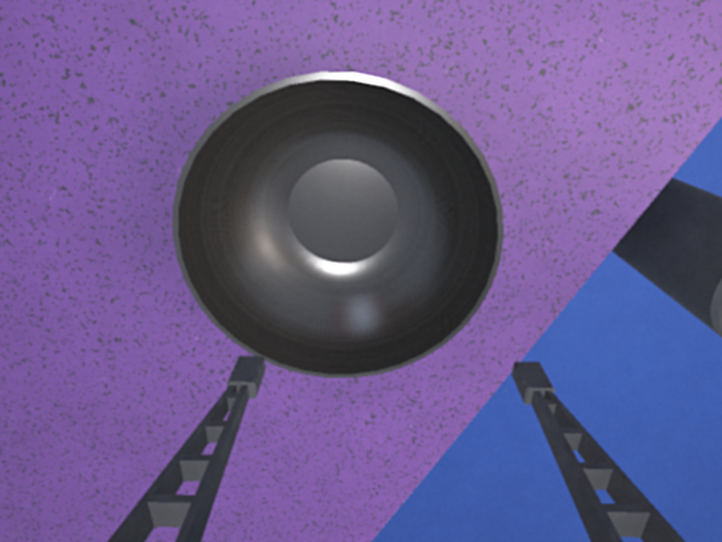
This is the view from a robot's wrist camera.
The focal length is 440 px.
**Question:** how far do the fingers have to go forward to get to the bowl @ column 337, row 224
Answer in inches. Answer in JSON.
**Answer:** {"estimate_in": 5.7}

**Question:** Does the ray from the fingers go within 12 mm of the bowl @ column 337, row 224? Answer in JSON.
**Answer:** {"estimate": false}

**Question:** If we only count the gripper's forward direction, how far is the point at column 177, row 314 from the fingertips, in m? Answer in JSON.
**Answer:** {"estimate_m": 0.148}

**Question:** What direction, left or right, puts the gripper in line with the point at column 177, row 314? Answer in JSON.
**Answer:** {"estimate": "left"}

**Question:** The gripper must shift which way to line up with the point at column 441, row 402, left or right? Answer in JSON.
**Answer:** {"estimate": "right"}

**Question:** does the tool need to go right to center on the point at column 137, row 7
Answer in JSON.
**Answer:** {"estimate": false}

